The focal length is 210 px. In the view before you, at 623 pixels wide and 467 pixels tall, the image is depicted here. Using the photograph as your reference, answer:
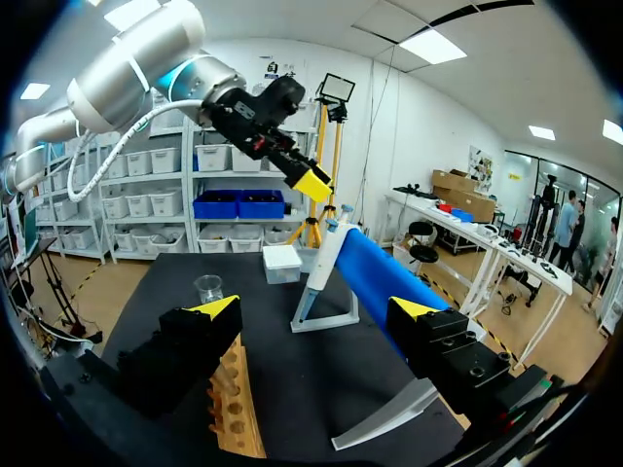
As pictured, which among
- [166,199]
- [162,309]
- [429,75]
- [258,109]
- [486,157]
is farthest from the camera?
[486,157]

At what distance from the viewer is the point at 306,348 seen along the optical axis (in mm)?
379

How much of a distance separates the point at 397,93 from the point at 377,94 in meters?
0.37

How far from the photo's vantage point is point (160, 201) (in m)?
1.52

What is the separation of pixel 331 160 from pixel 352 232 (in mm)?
2192

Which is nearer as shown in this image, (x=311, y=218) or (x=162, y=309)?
(x=162, y=309)

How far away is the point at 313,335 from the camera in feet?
1.37

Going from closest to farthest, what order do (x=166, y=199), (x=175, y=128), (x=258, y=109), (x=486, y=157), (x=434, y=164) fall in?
1. (x=258, y=109)
2. (x=175, y=128)
3. (x=166, y=199)
4. (x=434, y=164)
5. (x=486, y=157)

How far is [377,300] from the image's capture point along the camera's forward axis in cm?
21.5

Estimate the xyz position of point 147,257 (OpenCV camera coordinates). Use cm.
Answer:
(-178.4, 31.8, 162.3)

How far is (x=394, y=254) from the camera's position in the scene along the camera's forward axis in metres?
2.30

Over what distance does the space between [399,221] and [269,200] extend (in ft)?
5.85

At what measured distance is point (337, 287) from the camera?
1.970 feet

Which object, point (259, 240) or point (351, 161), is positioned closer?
point (259, 240)

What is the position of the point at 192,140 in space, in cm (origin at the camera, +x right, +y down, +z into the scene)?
(-106.8, -75.2, 143.2)

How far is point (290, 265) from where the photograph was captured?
1.911ft

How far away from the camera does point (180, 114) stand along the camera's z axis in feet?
4.78

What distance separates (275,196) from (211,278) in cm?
178.6

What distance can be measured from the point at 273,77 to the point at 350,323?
244.5 centimetres

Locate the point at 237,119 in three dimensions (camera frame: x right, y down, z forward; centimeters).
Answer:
(-9.6, -13.2, 21.2)

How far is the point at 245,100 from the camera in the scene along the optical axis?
0.676ft

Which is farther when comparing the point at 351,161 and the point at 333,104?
the point at 351,161

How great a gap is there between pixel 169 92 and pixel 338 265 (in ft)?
1.23
